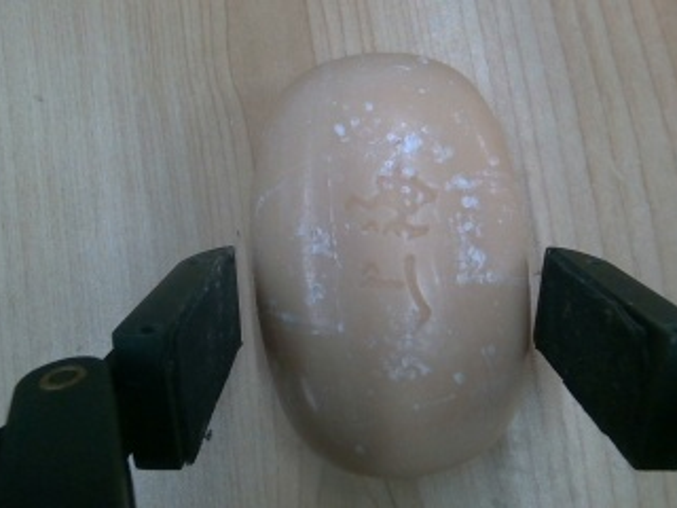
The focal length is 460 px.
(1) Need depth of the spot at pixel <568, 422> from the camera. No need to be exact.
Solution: Roughly 11 cm from the viewpoint.
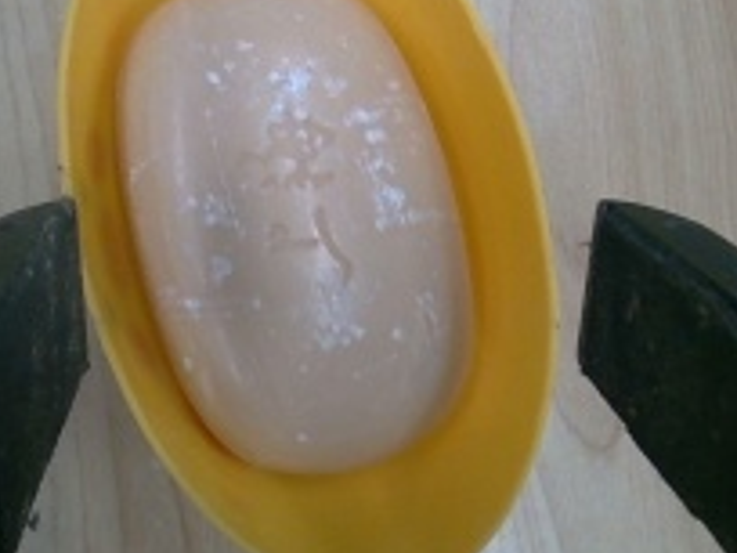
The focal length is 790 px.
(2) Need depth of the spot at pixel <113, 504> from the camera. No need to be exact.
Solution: Roughly 17 cm from the viewpoint.
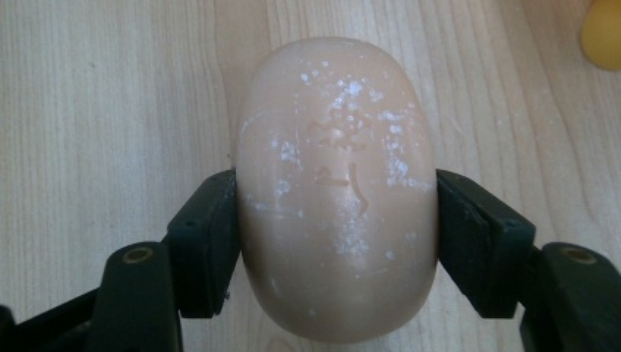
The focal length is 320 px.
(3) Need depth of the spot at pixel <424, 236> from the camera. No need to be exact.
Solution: Roughly 8 cm from the viewpoint.
